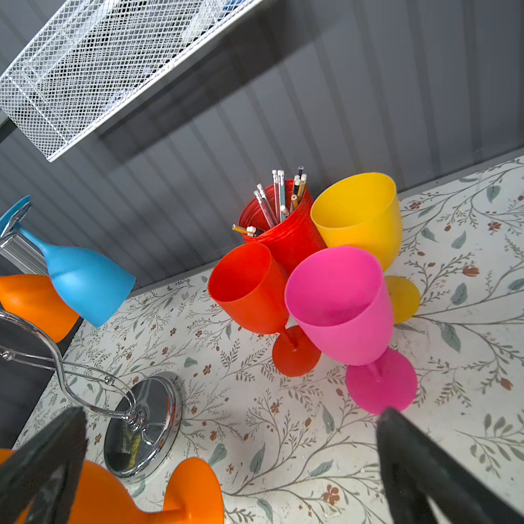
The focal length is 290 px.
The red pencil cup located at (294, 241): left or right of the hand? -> right
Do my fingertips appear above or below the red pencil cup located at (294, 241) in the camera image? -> below
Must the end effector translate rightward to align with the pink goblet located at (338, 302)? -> yes
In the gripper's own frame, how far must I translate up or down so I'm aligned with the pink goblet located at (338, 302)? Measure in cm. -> down by 9.0 centimeters
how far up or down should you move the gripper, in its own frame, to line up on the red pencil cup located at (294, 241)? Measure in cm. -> down by 7.0 centimeters
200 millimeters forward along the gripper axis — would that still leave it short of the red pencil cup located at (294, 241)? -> yes
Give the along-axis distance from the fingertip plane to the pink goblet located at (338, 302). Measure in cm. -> 18.8 centimeters
